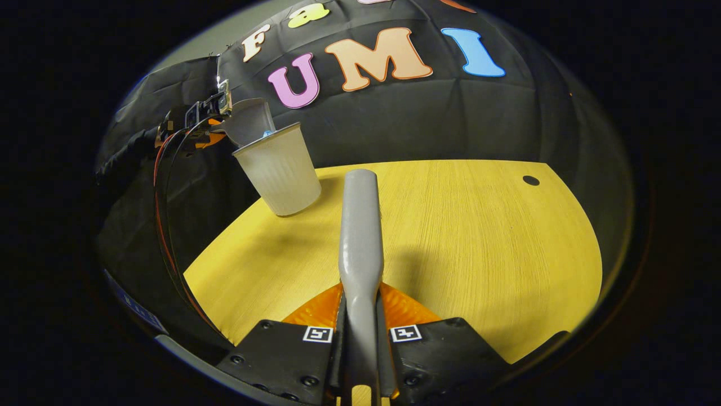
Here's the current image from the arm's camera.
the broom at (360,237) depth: 131 mm.
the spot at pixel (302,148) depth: 444 mm.
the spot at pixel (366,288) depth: 107 mm.
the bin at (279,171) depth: 418 mm.
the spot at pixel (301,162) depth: 449 mm.
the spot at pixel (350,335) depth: 83 mm.
